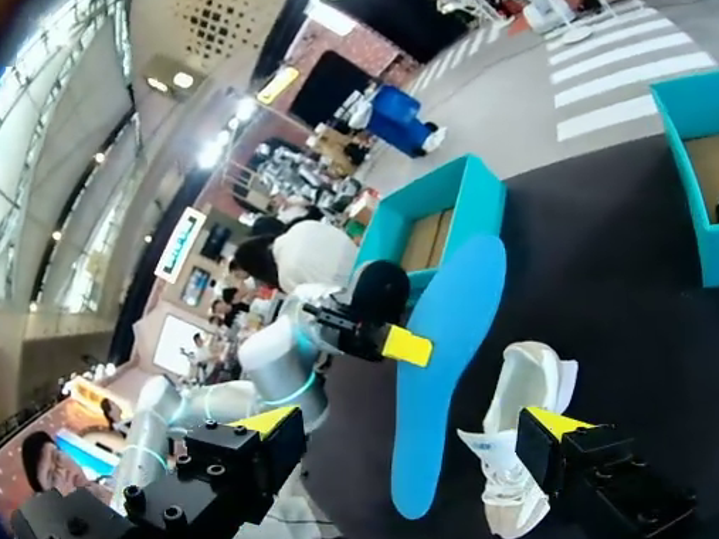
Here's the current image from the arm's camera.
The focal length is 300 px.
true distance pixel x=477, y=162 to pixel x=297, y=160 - 403 centimetres
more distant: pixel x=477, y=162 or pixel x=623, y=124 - pixel x=623, y=124
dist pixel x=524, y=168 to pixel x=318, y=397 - 192 centimetres
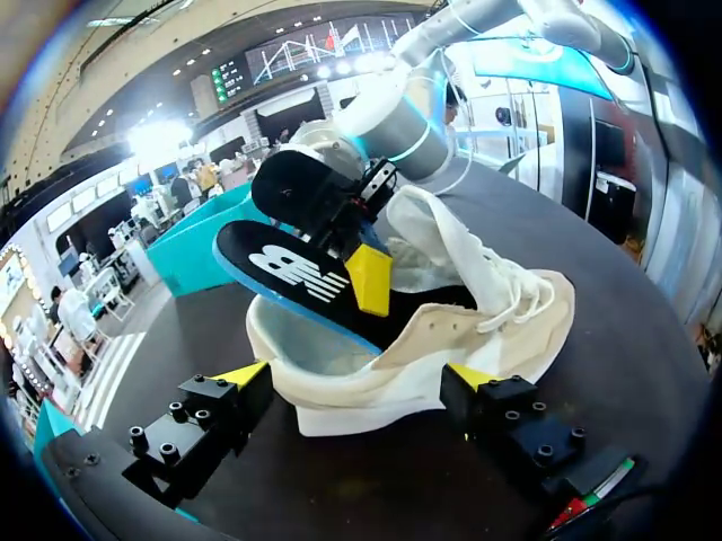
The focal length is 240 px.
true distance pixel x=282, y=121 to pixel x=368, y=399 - 707 centimetres
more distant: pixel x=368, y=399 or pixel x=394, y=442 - pixel x=394, y=442
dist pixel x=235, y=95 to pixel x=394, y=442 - 758 centimetres
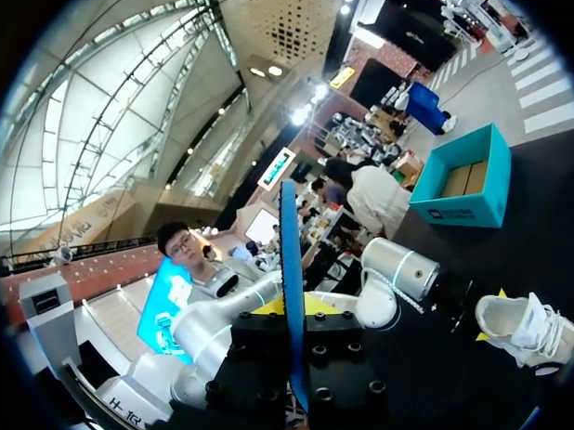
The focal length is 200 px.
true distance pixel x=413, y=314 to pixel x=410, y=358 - 15 centimetres
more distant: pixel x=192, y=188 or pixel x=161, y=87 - pixel x=192, y=188
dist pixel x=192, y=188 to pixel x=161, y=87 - 367 centimetres
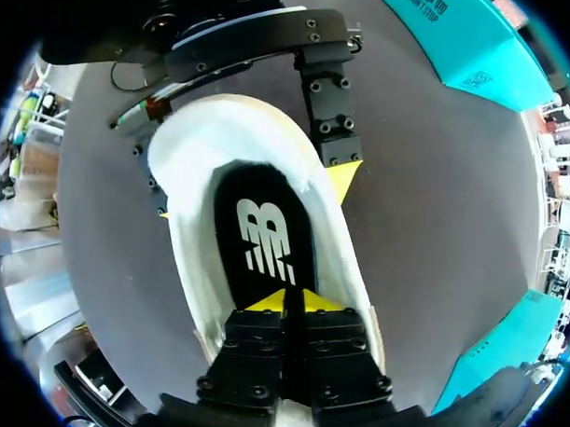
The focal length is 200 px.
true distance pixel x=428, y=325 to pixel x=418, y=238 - 12 centimetres
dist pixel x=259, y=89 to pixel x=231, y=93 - 3 centimetres
